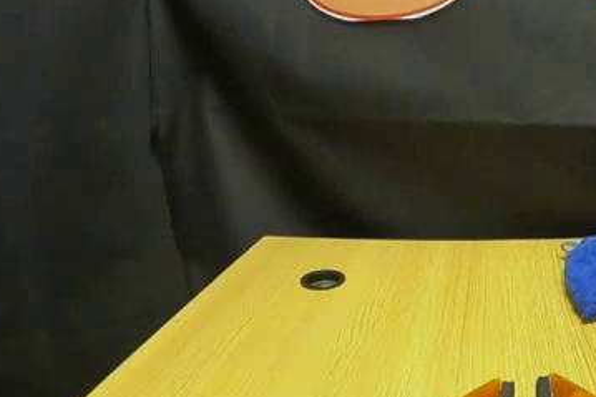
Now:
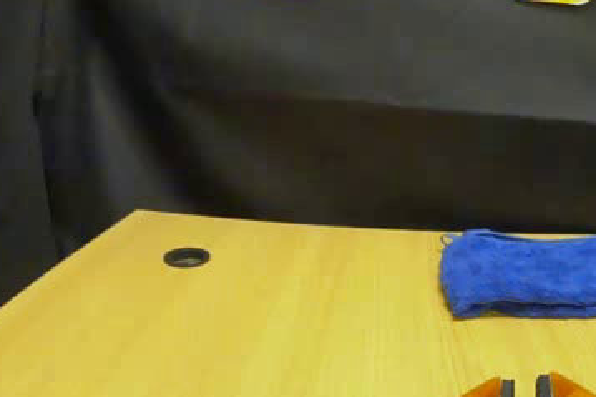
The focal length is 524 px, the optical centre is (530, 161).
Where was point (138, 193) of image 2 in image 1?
[265, 221]
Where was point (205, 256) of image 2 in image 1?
[339, 277]
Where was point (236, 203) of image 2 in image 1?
[364, 225]
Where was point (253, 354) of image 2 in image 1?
[402, 365]
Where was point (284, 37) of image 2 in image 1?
[396, 64]
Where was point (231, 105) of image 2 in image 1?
[351, 131]
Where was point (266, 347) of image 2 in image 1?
[414, 358]
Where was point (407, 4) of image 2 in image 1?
[512, 25]
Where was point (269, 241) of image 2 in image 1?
[399, 259]
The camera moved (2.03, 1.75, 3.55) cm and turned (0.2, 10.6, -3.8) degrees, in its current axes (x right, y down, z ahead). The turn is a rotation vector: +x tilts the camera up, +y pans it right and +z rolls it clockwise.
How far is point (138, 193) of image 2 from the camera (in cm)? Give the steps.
Match in image 1: (265, 221)
Lens distortion: too large to triangulate
Estimated depth ≈ 58.5 cm
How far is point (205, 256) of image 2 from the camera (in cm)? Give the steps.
Match in image 1: (339, 277)
Lens distortion: too large to triangulate
Estimated depth ≈ 47.3 cm
